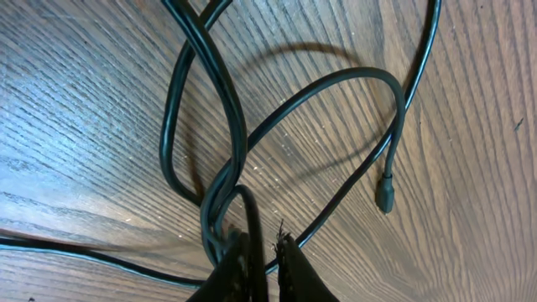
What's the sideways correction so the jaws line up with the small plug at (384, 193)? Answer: Right by 0.083 meters.
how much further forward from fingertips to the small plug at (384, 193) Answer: 0.091 meters.
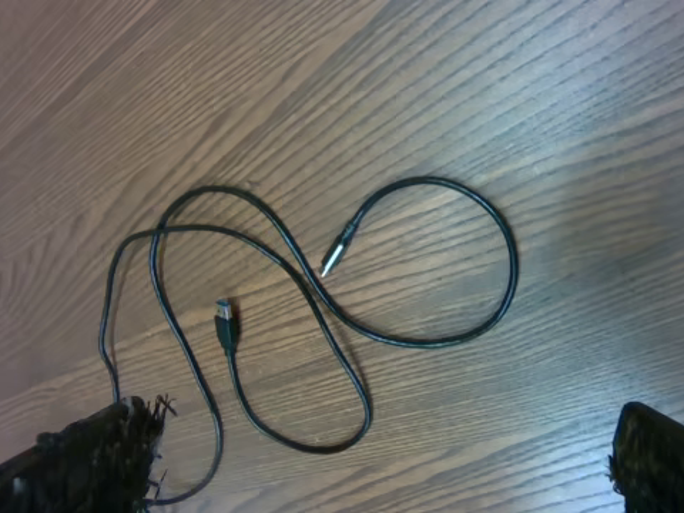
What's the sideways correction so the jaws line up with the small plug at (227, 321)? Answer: Left by 0.129 meters.
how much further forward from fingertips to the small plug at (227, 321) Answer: 0.231 meters.
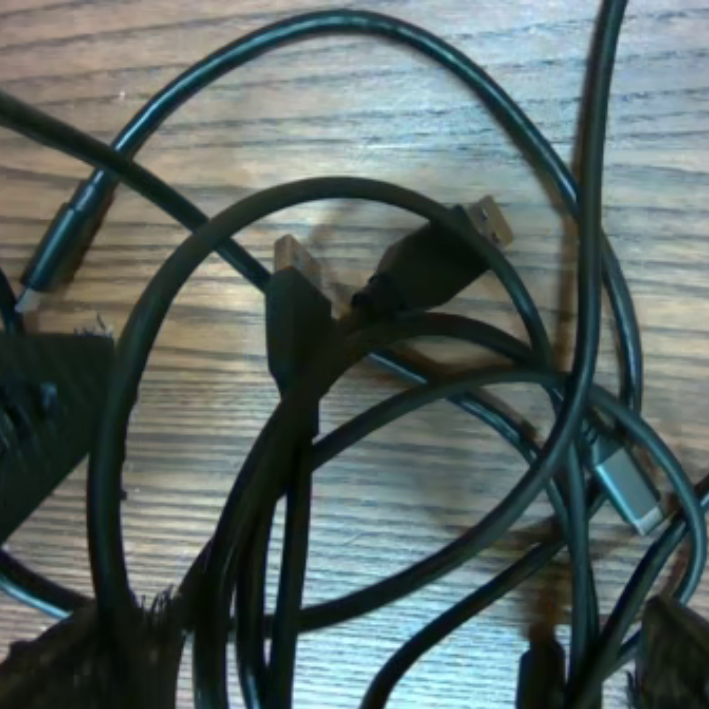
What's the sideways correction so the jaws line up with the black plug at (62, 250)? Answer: Left by 0.088 meters.
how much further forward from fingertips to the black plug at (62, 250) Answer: 0.098 meters.
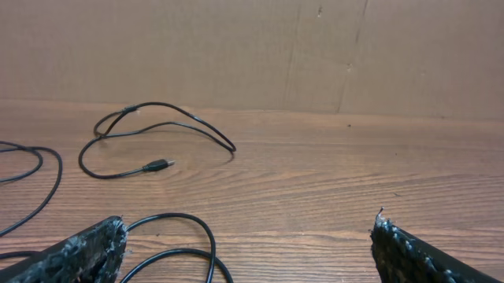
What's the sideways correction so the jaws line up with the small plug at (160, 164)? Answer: Left by 0.141 meters.
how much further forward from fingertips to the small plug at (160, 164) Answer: 0.264 meters.
